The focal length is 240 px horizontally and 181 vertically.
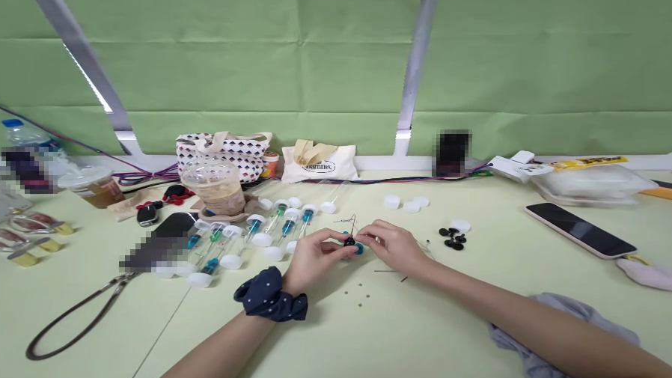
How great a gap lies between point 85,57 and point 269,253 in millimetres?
760

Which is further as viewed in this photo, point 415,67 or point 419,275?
point 415,67

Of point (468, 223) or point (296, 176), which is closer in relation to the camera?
point (468, 223)

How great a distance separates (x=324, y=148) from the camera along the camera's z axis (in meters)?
0.61

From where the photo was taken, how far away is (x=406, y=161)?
670 millimetres

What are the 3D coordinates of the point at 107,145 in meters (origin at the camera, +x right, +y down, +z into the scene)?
(-0.635, -0.161, 0.647)

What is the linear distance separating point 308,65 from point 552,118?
59.2 centimetres

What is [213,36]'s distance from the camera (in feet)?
1.51

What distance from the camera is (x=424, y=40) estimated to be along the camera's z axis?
48.2cm

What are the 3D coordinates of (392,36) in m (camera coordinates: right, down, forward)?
(0.118, -0.418, 0.461)

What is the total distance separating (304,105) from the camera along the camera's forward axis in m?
0.56

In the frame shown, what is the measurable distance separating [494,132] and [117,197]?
3.100 ft

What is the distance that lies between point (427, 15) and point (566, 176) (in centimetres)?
55.2

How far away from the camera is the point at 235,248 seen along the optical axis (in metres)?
0.45

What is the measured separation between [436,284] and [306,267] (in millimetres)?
174

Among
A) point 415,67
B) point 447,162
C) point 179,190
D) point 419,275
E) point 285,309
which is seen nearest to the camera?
point 285,309

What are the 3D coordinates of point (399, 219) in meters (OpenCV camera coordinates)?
(0.133, 0.083, 0.510)

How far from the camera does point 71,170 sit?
52.7 cm

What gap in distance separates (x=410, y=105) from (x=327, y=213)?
0.43 m

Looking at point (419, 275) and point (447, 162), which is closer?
point (419, 275)

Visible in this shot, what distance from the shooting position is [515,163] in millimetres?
593

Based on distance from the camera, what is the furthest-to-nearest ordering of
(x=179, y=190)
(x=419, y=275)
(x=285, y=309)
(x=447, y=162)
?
(x=447, y=162) > (x=179, y=190) > (x=419, y=275) > (x=285, y=309)

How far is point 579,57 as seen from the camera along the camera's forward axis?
440mm
